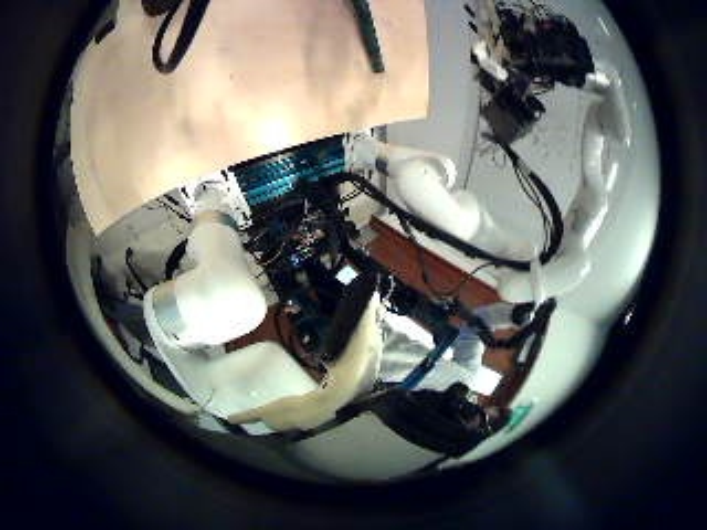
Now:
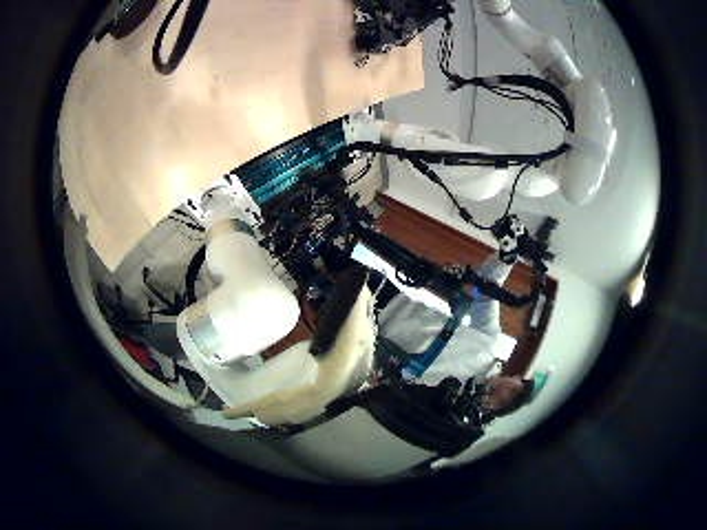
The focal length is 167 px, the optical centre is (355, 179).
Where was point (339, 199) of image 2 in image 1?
[331, 215]
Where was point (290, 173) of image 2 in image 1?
[285, 181]
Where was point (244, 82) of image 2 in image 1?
[255, 86]
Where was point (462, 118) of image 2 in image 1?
[464, 149]
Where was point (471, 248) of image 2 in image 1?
[462, 281]
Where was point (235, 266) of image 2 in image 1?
[211, 254]
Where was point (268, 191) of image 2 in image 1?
[261, 194]
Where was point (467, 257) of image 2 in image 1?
[457, 290]
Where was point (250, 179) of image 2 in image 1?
[246, 180]
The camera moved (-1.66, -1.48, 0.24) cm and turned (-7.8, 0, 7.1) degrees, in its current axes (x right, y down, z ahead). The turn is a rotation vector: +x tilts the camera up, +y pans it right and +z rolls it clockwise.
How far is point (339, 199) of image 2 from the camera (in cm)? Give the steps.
In image 1: (331, 215)
Lens distortion: small
Without the rotation = (331, 215) rotated by (7.8, 0, -7.1) degrees = (335, 194)
Shift in y = 194 - 199 = -5 px, too small to triangulate
Depth ~ 38.5 cm
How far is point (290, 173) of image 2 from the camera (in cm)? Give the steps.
In image 1: (285, 181)
Lens distortion: small
Without the rotation = (285, 181) rotated by (7.8, 0, -7.1) degrees = (284, 167)
Shift in x = 284 - 290 = -6 px, too small to triangulate
Depth ~ 43.6 cm
